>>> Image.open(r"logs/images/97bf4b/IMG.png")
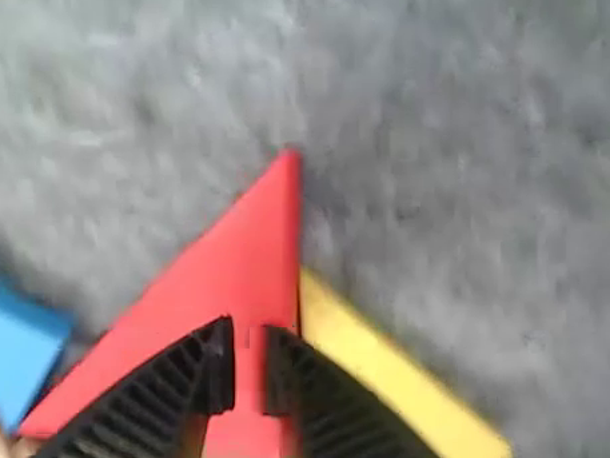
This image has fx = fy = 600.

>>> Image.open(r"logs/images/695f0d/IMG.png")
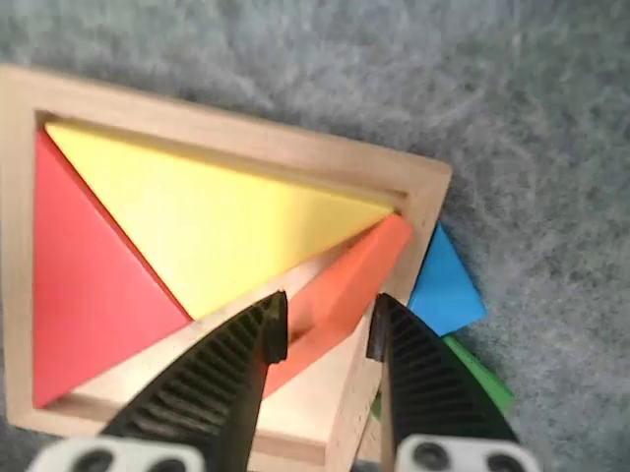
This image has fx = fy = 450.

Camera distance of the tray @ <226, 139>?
approx. 12.3 centimetres

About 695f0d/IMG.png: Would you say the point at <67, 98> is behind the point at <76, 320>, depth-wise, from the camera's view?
no

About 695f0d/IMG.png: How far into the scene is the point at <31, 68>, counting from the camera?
approx. 12.6 centimetres

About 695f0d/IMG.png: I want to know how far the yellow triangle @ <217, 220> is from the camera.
approx. 13.0 centimetres

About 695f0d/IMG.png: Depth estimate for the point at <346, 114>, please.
approx. 12.7 centimetres

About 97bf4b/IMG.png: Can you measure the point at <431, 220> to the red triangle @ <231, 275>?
approx. 4.8 centimetres

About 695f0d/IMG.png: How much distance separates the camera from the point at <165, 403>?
approx. 8.5 centimetres

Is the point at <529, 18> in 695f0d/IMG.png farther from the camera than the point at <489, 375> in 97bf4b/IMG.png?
no

